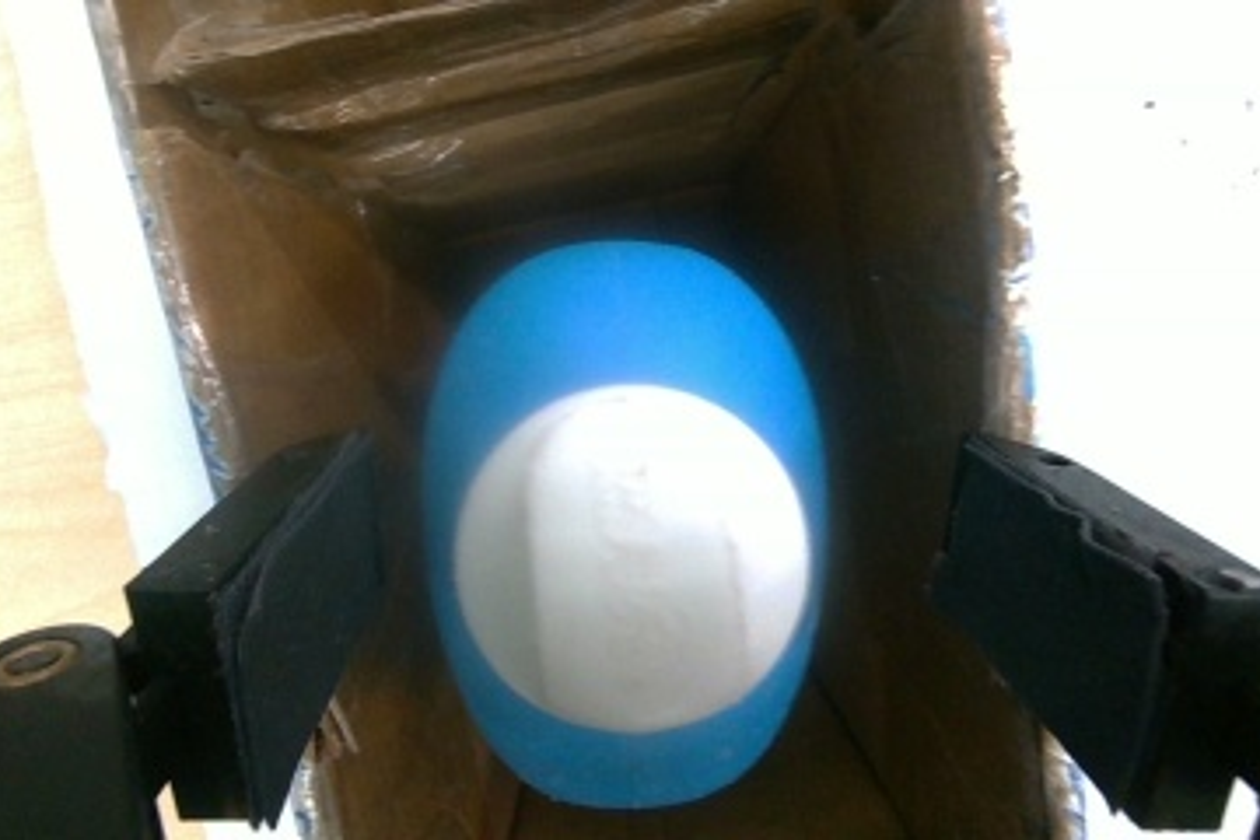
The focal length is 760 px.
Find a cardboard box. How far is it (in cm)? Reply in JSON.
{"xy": [827, 176], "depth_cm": 13.8}
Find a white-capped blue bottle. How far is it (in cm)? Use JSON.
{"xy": [628, 470], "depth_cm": 6.1}
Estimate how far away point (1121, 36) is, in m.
0.24
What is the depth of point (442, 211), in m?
0.19
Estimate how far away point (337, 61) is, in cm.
10.5
